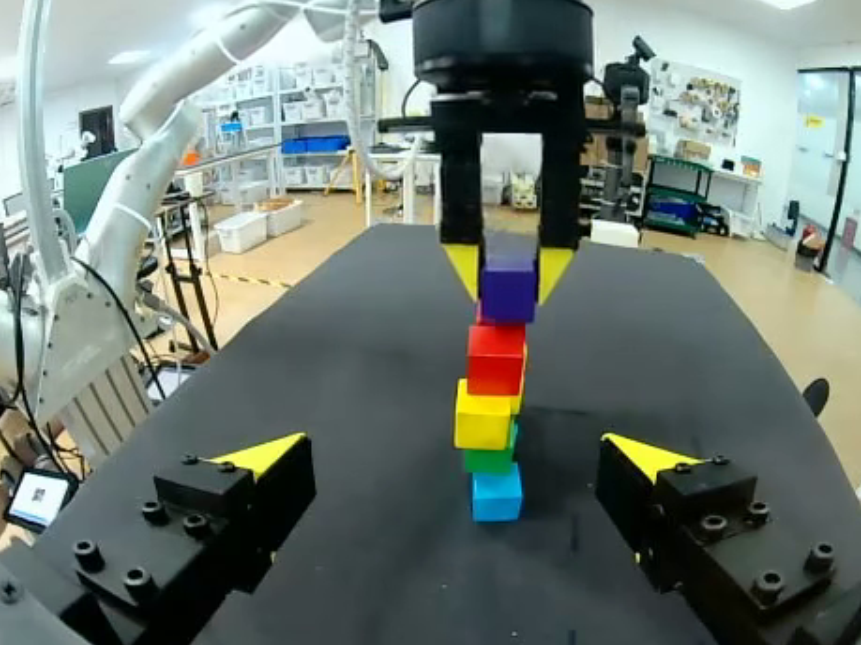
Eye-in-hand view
1. Suppose the image is mirrored top-to-bottom; is the little purple cube located at (509, 272) then positioned lower in it than the yellow cube located at (481, 417)?
yes
2. In a top-to-bottom list of what's in the photo, would the yellow cube located at (481, 417) be placed ahead of the little purple cube located at (509, 272)?
no
